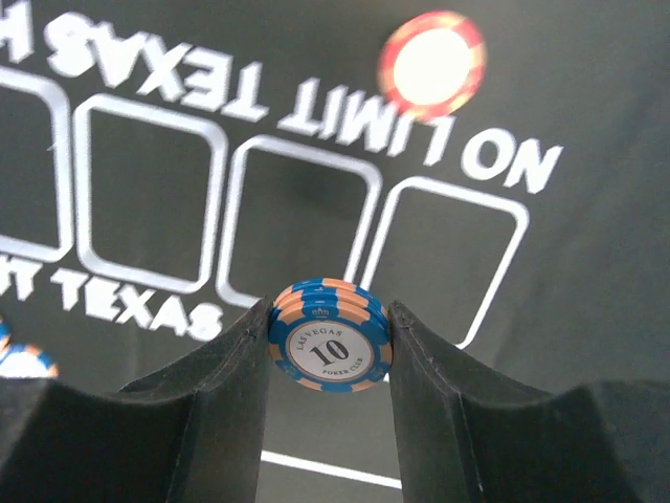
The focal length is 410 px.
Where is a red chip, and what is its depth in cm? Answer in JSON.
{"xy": [433, 60], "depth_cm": 16.5}
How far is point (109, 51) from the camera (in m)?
0.184
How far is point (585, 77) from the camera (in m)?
0.179
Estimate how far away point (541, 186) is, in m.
0.201
